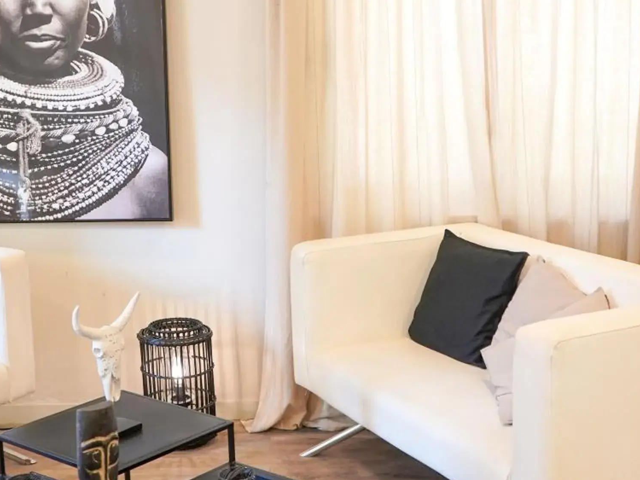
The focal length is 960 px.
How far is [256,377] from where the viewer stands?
385 cm

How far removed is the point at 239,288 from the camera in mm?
3789

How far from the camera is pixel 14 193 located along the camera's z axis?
368cm

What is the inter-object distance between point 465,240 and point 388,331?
1.37 ft

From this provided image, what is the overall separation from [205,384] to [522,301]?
1282mm

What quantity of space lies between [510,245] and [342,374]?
745 millimetres

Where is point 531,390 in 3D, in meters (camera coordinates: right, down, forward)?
(0.50, 0.36, 2.30)

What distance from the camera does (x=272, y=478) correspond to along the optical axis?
7.99ft

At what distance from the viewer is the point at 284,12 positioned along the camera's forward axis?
345cm

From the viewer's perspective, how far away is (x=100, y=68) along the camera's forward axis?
358 centimetres

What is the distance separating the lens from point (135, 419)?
2.75m

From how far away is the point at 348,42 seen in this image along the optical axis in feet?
11.6

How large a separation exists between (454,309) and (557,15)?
3.85ft

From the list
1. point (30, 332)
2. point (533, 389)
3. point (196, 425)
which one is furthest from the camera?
point (30, 332)

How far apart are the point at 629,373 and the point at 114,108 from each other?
214cm

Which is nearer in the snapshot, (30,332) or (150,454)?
(150,454)

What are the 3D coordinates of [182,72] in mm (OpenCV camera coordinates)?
(-523, -640, 3629)

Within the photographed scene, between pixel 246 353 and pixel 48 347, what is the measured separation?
78 cm

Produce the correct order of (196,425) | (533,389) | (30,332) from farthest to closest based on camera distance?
(30,332) → (196,425) → (533,389)

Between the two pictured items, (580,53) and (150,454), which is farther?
(580,53)

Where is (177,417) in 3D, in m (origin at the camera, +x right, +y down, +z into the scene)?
(-0.41, 0.51, 2.80)

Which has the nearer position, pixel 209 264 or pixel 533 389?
pixel 533 389

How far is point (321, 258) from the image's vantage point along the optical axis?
10.7ft
